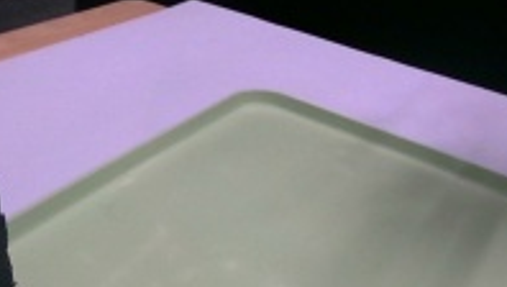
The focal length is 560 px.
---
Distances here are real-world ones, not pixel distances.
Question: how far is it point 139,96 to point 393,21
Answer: Best guess: 533 mm.

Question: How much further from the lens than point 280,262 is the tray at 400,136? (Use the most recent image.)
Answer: Roughly 131 mm farther from the camera.

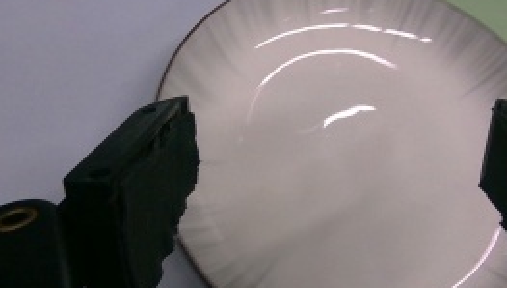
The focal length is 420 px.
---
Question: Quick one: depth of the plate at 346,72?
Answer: It's roughly 212 mm from the lens.

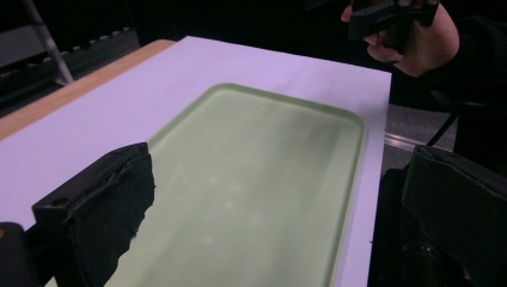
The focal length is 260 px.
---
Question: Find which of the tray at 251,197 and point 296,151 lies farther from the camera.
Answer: It would be point 296,151.

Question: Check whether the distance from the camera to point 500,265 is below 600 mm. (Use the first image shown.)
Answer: yes

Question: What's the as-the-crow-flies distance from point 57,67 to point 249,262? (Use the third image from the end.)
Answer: About 301 mm apart.

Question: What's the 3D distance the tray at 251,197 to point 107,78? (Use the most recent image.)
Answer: Just about 440 mm.

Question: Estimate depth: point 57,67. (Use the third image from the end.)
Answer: Approximately 513 mm.

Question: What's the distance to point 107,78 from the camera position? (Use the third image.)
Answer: The depth is 544 mm.

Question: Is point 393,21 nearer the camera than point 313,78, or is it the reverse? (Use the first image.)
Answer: Point 313,78, it seems.

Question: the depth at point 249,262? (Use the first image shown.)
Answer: 315 mm.

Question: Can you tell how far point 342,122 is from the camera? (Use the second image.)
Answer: 201 mm from the camera.

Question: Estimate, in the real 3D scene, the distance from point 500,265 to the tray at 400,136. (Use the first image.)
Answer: Best guess: 137 mm.

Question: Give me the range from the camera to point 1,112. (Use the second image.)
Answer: 191 mm.

